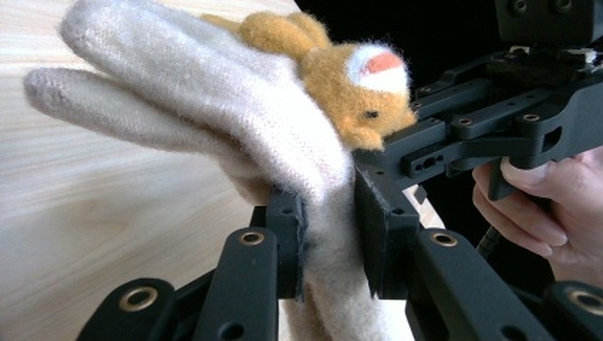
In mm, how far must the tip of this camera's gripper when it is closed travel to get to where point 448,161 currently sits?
52

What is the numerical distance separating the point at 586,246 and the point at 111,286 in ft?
0.885

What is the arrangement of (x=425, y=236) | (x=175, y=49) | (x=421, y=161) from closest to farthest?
1. (x=425, y=236)
2. (x=175, y=49)
3. (x=421, y=161)

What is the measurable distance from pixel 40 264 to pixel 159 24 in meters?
0.159

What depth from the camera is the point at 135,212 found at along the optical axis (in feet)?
0.703

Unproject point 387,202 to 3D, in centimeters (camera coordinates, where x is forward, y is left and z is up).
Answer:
(7.4, -2.0, -0.8)

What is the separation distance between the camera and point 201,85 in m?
0.079

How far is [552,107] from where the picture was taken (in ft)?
0.392

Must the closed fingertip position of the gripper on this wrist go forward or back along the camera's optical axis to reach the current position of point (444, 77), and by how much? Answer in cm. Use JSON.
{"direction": "forward", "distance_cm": 5.4}

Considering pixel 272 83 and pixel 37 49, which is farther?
pixel 37 49

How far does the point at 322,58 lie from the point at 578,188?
13.0 centimetres

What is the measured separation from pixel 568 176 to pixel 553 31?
6.6 cm

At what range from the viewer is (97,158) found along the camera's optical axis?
0.703 feet

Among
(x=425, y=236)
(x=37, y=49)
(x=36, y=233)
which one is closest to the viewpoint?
(x=425, y=236)

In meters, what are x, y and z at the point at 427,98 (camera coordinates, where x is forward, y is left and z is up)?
(0.153, -0.062, 0.036)

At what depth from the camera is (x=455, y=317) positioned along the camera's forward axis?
1.86 inches

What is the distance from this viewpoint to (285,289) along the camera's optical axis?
0.077 m

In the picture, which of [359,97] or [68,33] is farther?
[359,97]

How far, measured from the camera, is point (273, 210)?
74mm

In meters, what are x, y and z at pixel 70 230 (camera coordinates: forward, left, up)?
(0.185, 0.140, -0.036)

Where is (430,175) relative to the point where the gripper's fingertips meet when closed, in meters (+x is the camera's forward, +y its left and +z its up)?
(0.012, -0.043, 0.005)

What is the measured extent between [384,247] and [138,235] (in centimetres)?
19.1

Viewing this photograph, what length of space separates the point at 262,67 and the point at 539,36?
0.444ft

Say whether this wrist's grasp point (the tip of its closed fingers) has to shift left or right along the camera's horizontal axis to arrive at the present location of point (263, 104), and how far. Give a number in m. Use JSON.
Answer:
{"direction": "left", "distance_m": 0.019}

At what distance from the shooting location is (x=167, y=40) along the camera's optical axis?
9.2 cm

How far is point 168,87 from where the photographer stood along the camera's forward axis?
86 mm

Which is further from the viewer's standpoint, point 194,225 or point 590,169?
point 194,225
